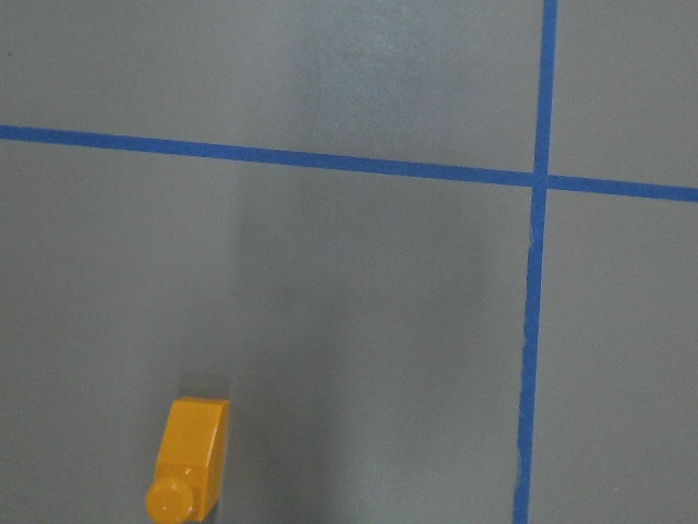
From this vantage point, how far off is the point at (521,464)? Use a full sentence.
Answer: From where the picture was taken, the point at (521,464) is about 329 millimeters away.
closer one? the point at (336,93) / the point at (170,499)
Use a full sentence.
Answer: Weighing the point at (336,93) against the point at (170,499) for camera distance, the nearer is the point at (170,499).
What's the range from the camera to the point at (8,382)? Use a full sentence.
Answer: The depth of the point at (8,382) is 331 millimeters.
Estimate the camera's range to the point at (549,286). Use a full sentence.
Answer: The depth of the point at (549,286) is 342 millimeters.
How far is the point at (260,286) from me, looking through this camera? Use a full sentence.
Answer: The point at (260,286) lies at roughly 340 millimeters from the camera.
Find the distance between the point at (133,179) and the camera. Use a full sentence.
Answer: Relative to the camera, the point at (133,179) sits at a depth of 347 millimeters.
